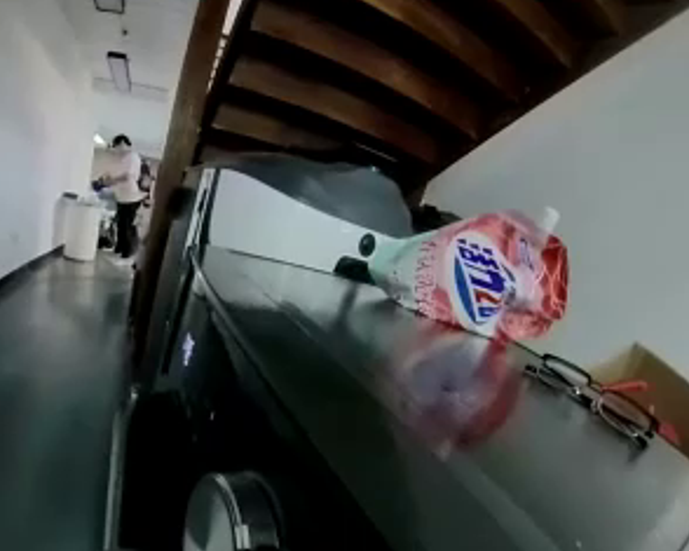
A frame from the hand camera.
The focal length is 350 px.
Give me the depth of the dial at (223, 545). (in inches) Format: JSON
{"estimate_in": 3.4}
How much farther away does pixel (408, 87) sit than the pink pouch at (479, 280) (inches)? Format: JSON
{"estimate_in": 44.6}
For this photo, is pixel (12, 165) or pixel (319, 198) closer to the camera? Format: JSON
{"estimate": "pixel (319, 198)"}
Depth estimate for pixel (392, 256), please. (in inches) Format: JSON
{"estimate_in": 22.8}
